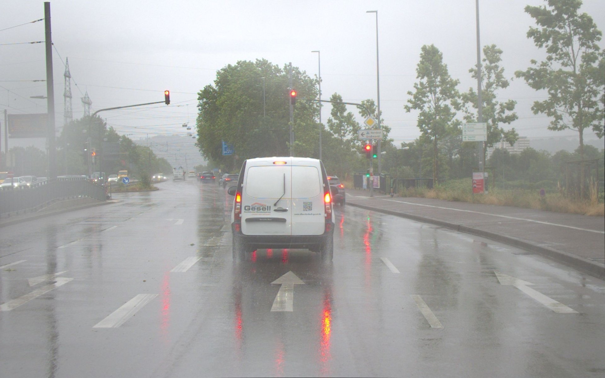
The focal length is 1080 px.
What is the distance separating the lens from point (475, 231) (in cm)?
2693

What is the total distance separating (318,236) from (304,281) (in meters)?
0.76

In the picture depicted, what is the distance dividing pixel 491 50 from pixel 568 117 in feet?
51.3

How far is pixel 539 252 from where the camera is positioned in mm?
20169

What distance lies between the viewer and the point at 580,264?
17.7 metres

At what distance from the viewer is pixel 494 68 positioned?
49630 millimetres

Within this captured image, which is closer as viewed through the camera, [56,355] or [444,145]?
[56,355]

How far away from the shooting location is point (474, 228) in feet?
92.0

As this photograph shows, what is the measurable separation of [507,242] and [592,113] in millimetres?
12862

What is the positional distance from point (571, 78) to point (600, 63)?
1.04m

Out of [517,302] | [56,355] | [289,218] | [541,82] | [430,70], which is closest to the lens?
[56,355]

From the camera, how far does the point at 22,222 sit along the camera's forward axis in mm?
31223

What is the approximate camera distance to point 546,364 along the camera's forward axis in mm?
8559

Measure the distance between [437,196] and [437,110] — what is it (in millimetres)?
7066

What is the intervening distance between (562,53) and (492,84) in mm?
13174

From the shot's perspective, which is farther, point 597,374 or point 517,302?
point 517,302

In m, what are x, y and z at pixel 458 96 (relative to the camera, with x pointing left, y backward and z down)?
(-8.74, -59.81, -4.86)

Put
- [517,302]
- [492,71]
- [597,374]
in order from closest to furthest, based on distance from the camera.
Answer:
[597,374] < [517,302] < [492,71]

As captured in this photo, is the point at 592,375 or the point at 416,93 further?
the point at 416,93

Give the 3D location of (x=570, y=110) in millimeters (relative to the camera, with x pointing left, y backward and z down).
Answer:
(-8870, -35512, -2455)

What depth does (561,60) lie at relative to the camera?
35.5 meters

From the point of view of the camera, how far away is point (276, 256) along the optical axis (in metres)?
17.7

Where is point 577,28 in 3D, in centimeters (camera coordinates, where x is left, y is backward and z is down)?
(-911, -3545, -511)
